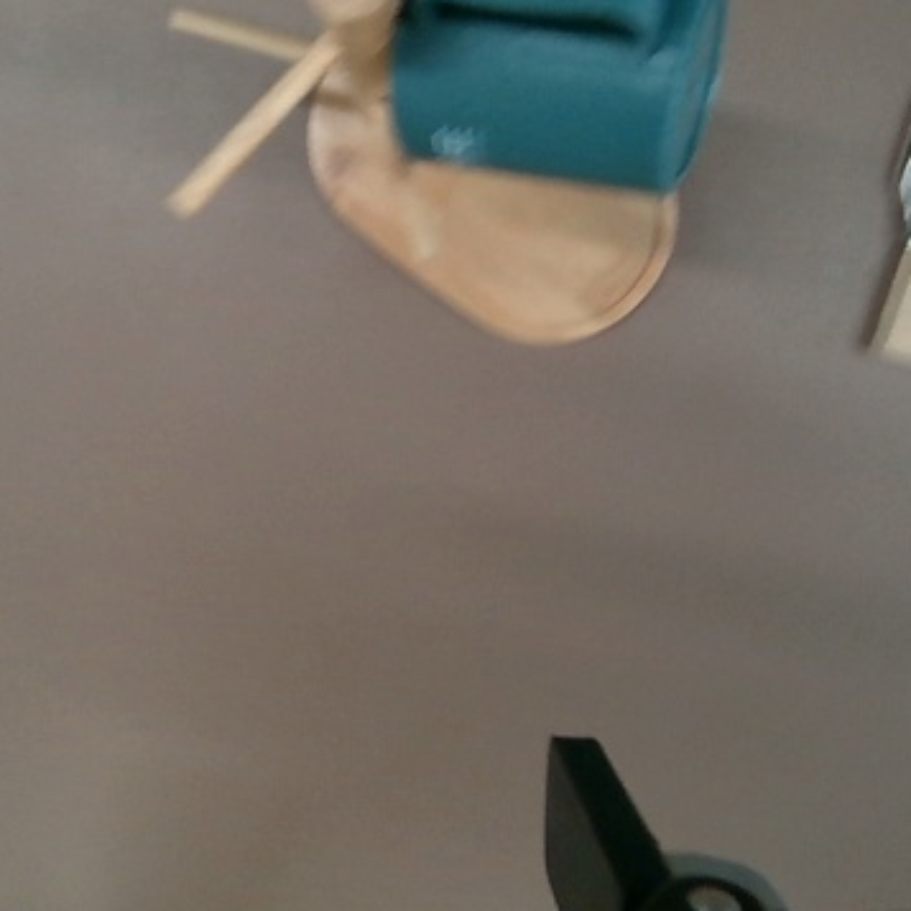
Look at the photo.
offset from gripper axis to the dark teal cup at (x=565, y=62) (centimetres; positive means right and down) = [+9.0, -16.4]
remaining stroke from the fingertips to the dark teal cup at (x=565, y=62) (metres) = 0.169
